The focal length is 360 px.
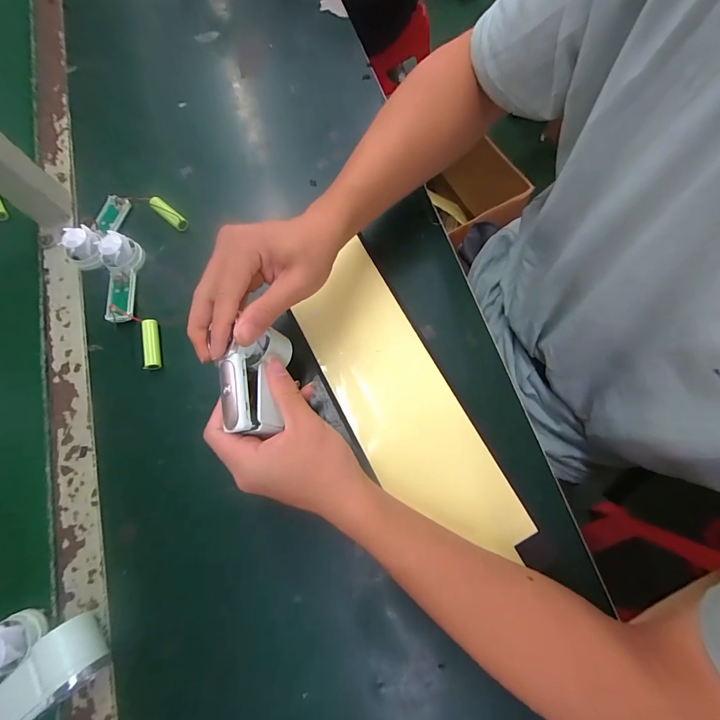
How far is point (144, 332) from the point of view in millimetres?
358

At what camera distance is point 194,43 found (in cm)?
49.0

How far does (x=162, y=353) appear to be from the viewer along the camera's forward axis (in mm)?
360

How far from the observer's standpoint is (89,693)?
11.34 inches

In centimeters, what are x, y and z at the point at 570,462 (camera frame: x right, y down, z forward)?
(25.8, 12.5, 43.9)

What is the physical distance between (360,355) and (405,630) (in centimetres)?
23.7

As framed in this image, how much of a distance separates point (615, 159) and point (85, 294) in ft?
1.62

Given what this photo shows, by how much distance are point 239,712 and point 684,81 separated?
49.9cm

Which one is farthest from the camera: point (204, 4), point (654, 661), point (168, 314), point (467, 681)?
point (204, 4)

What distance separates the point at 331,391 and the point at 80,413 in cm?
24.9

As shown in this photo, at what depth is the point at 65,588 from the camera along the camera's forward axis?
1.024 feet

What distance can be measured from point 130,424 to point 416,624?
0.32m

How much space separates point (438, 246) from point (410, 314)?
0.288 ft

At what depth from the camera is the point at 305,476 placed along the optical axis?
10.22 inches

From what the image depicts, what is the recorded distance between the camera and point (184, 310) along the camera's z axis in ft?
1.28

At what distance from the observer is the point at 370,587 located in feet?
0.99

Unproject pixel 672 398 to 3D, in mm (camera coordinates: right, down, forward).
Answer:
(217, 27, 249)

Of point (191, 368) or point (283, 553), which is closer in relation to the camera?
point (283, 553)

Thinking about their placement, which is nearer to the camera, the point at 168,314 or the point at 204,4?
the point at 168,314

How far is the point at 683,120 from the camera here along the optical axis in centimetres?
19.0

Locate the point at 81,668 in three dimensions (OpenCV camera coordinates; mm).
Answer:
(-206, 228, 265)

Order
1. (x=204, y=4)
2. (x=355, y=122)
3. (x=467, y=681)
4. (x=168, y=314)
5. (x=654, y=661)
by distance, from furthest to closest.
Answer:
(x=204, y=4), (x=355, y=122), (x=168, y=314), (x=467, y=681), (x=654, y=661)

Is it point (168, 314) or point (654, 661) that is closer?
point (654, 661)
